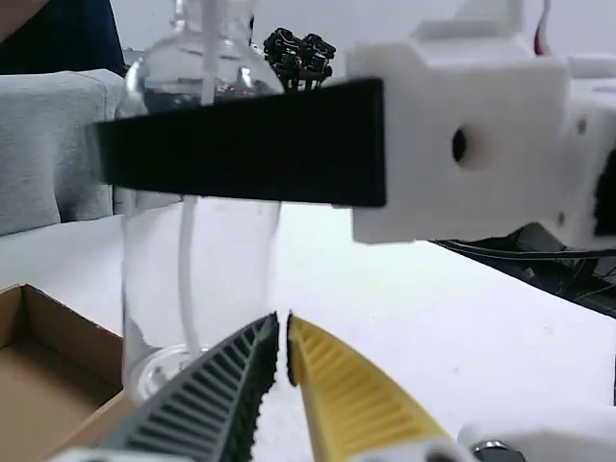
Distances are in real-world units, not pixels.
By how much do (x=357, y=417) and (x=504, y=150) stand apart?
0.059m

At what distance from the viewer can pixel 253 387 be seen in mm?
101

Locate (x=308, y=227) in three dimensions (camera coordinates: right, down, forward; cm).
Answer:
(0.0, -0.7, 62.7)

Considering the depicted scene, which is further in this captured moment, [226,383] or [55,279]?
[55,279]

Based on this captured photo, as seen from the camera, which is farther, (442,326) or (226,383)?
(442,326)

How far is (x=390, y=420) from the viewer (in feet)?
0.285

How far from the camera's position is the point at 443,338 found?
1.500 feet

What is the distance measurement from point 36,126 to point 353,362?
1.611 feet

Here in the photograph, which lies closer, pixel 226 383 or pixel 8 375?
pixel 226 383

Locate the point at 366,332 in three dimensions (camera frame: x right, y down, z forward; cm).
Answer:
(5.9, 10.2, 44.5)

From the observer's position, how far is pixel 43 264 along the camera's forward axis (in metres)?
0.462

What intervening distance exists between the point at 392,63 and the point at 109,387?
0.364 meters

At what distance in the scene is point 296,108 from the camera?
0.075m

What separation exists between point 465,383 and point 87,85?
1.645 ft

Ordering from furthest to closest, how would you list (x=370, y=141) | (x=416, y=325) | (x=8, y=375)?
(x=416, y=325), (x=8, y=375), (x=370, y=141)

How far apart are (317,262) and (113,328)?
0.248 m

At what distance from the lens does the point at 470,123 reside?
0.076 metres

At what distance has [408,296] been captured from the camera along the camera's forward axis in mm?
515

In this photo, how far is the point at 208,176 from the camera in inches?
3.41

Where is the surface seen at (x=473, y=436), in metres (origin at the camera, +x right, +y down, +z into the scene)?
(0.136, 0.169, 0.362)

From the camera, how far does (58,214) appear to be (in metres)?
0.532

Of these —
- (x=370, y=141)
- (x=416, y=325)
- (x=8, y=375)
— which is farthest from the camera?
(x=416, y=325)

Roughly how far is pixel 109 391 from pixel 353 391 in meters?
0.318
